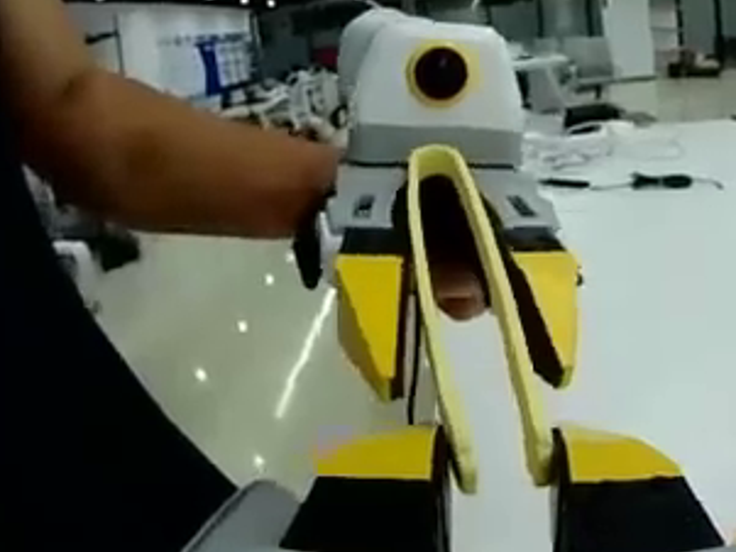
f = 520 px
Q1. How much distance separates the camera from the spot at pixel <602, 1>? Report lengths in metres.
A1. 4.75 m.

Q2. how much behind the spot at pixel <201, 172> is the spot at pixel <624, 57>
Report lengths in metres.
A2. 4.64 m.

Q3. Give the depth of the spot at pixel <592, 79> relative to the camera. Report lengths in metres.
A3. 5.01 m.

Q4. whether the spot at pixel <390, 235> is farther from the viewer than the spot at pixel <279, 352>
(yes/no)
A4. No.

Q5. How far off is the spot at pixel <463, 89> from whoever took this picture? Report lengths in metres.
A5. 0.20 m.

